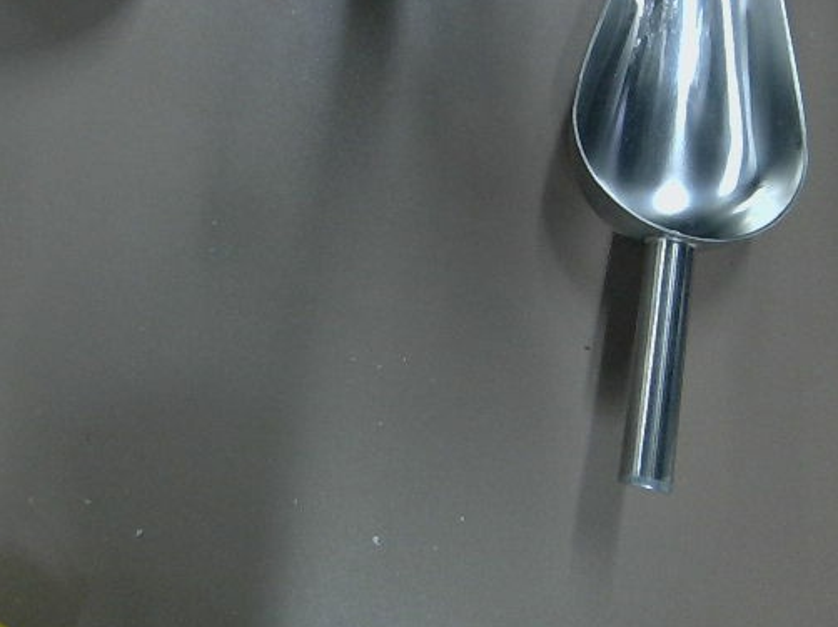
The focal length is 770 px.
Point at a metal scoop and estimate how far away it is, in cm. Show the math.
Position in the image: (690, 115)
Endpoints: (608, 221), (795, 195)
Size in the image = sqrt((795 - 608)**2 + (221 - 195)**2) = 189 px
True size ~ 7.4 cm
Depth = focal length * true size / size in the image = 770 * 7.4 / 189 = 30.1 cm
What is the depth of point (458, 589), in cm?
32.1
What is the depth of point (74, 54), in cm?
34.1
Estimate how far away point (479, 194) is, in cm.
34.4
